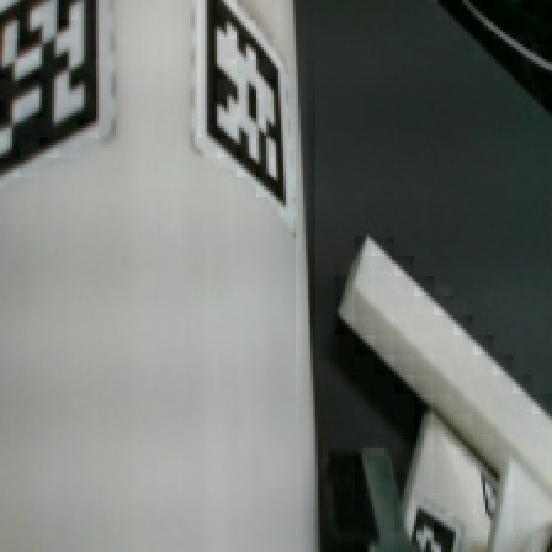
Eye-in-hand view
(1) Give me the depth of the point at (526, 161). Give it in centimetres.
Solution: 29.5 centimetres
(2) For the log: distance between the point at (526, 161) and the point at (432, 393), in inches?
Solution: 5.7 inches
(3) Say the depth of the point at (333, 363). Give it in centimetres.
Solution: 24.0 centimetres
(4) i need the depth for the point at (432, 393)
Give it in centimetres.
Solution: 23.0 centimetres
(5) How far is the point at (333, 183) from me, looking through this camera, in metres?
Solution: 0.265 metres
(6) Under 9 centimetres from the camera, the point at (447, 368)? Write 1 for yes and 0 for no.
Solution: 0
